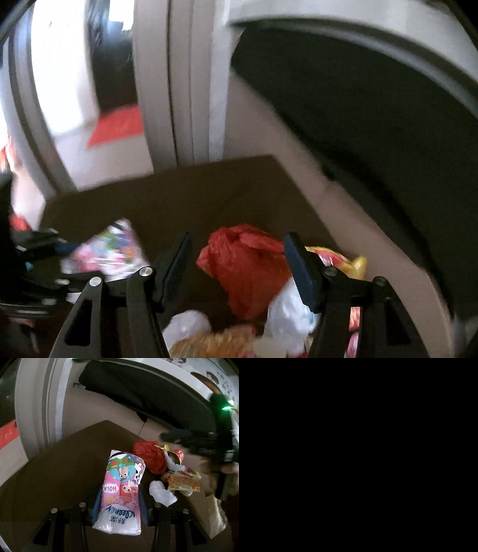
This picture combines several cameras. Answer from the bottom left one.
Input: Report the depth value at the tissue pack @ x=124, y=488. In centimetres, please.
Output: It's 10.2 cm away.
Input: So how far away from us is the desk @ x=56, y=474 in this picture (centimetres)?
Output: Depth: 14.9 cm.
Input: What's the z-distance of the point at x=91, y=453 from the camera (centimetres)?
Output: That's 22.4 cm.
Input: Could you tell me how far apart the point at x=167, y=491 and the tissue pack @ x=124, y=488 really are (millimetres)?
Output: It comes to 118 mm.
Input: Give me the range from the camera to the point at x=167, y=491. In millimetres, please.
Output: That's 168 mm.
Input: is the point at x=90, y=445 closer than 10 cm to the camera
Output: no
